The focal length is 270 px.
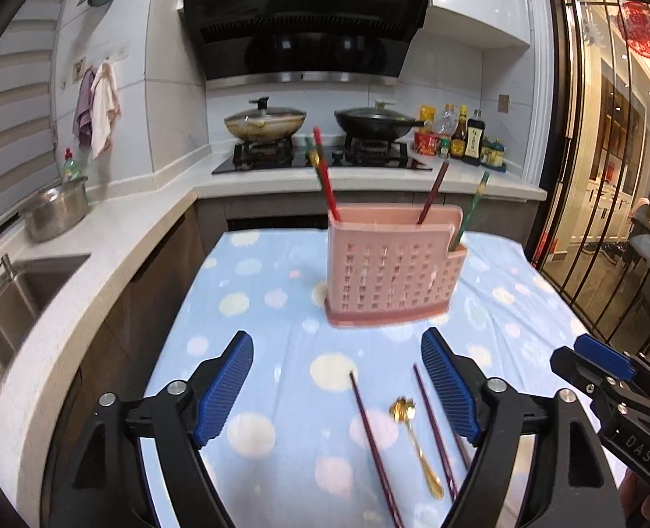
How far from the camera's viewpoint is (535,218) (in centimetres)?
89.9

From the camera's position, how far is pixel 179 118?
0.802 m

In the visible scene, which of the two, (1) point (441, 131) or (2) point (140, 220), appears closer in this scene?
(2) point (140, 220)

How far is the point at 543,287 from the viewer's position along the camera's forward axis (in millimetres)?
412

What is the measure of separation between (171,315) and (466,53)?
5.686 feet

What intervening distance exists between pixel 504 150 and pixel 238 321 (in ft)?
4.479

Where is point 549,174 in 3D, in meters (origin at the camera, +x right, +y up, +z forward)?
(0.959, 0.383, 0.809)

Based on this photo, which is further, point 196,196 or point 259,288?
point 196,196

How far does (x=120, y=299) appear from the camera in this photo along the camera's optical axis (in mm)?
371

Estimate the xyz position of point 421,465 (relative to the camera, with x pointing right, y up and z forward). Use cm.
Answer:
(9.0, -19.3, 19.2)

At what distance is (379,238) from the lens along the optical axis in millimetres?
283

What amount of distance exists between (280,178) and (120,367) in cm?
61.9

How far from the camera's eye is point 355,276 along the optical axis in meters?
0.311

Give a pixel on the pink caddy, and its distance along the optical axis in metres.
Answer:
(389, 265), 0.304 metres

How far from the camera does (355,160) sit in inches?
36.09

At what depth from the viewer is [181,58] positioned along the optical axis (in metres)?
0.693

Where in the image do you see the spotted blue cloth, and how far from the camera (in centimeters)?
(256, 316), 36.2 centimeters

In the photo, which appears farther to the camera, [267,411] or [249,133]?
[249,133]

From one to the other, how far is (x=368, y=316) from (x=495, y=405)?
0.289 meters
